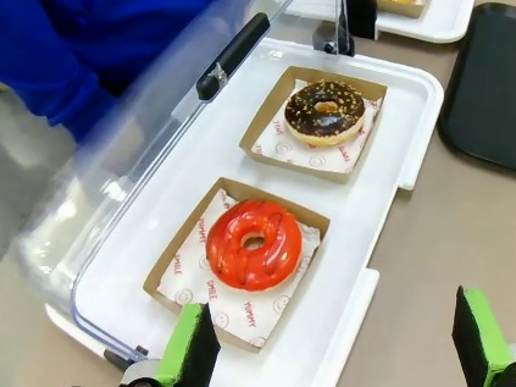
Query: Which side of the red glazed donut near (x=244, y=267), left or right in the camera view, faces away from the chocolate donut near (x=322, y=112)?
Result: left
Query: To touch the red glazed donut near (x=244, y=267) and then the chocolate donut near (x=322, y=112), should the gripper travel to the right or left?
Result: right
